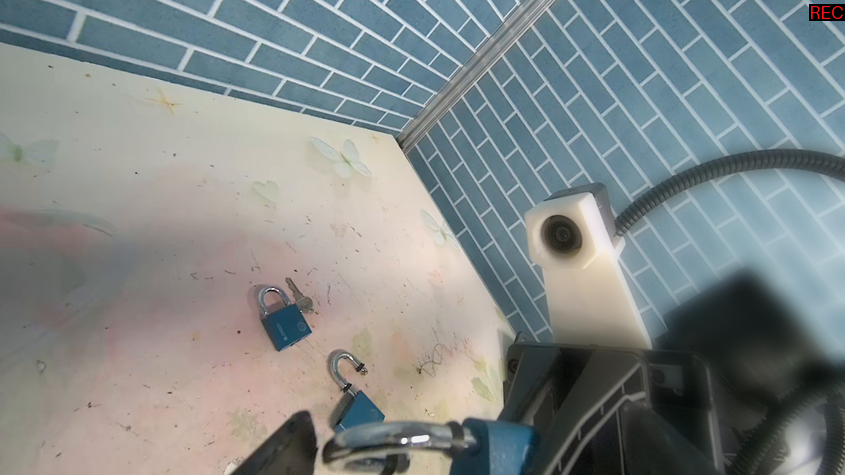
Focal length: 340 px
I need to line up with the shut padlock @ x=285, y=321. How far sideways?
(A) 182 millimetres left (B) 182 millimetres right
A
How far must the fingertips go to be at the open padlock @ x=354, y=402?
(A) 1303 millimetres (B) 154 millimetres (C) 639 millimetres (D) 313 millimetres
D
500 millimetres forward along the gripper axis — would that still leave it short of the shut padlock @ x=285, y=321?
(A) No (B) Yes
A
